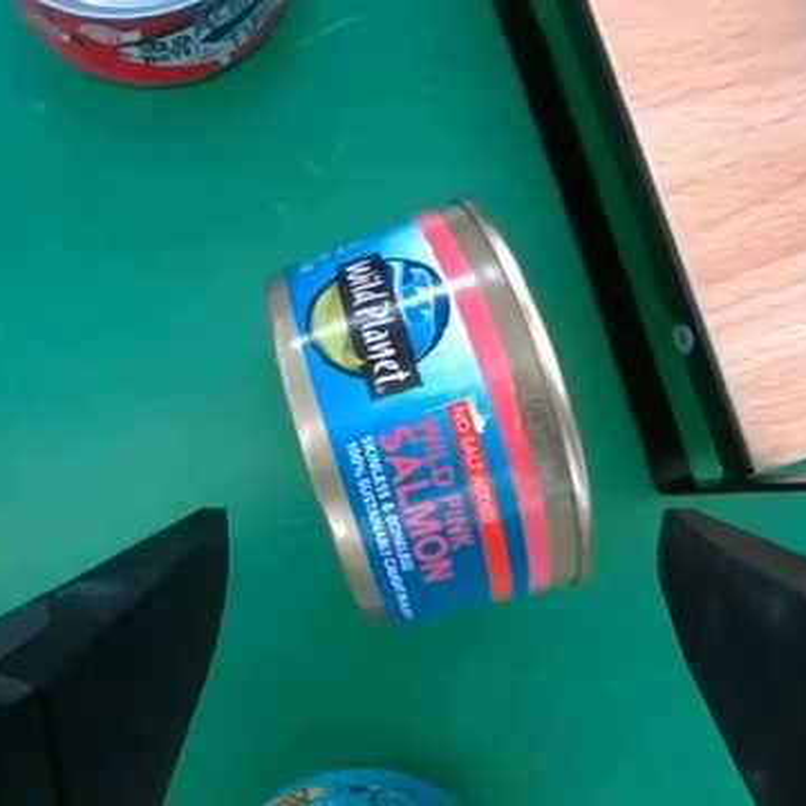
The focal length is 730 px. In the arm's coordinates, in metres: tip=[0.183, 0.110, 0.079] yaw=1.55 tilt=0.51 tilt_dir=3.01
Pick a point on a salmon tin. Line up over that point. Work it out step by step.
Salmon tin: pixel (433, 408)
Spot straight below the gripper: (411, 535)
Error right in the picture ≈ 0.004 m
Error up in the picture ≈ 0.021 m
Picture right, in the arm's axes = (cos(yaw), sin(yaw)) = (cos(1.55), sin(1.55)) = (0.021, 1.000)
Picture up, in the arm's axes = (-sin(yaw), cos(yaw)) = (-1.000, 0.021)
Move = error right * picture right + error up * picture up = 0.004 * (0.021, 1.000) + 0.021 * (-1.000, 0.021) = (-0.021, 0.004) m
Goal = tip + move = (0.183, 0.110) + (-0.021, 0.004) = (0.162, 0.114) m
Distance to move = sqrt((-0.021)^2 + 0.004^2) = 0.021 m
Lined up before the move (within 0.02 m)? 0.021 >= 0.02, so no
